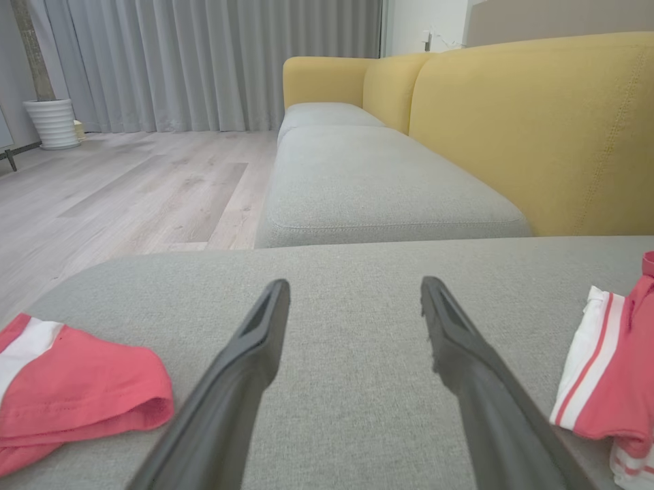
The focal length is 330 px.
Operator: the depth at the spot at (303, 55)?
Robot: It's about 3.403 m away.
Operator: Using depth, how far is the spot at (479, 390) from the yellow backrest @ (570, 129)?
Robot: I get 0.742 m.
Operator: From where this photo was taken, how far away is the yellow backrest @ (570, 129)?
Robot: The depth is 0.606 m.
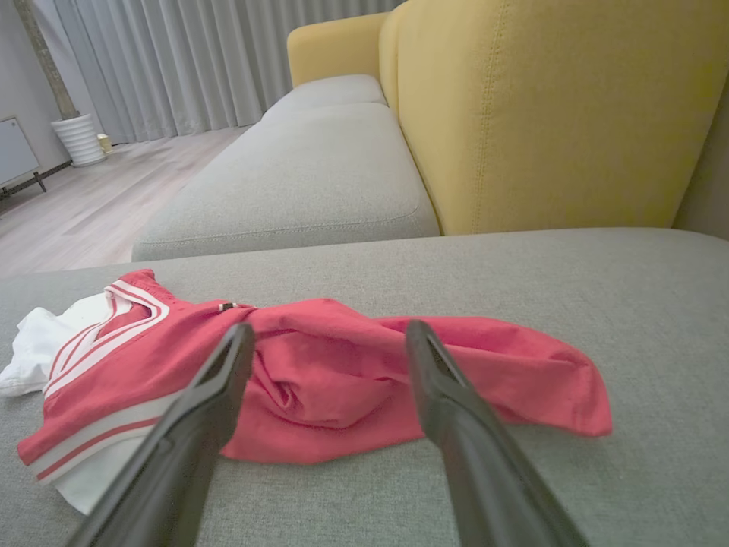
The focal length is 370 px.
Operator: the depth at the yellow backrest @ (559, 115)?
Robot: It's about 0.487 m away.
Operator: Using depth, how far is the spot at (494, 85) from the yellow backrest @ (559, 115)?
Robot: I get 0.085 m.
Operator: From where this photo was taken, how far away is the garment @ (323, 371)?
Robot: The depth is 0.207 m.
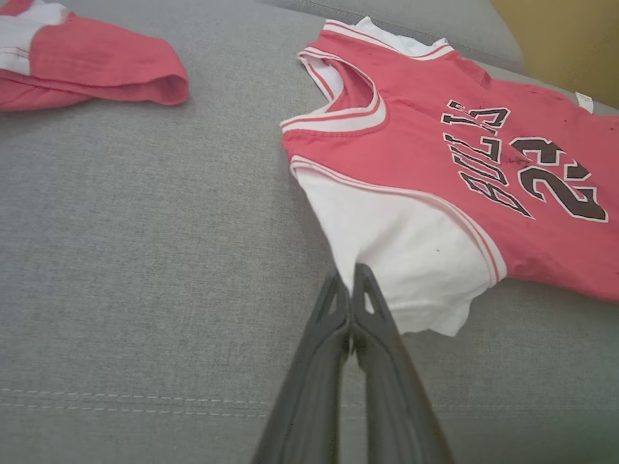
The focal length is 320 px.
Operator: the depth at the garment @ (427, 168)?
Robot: It's about 0.246 m away.
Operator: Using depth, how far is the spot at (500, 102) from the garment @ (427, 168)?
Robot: I get 0.181 m.
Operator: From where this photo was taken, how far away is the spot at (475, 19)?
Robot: The depth is 0.606 m.
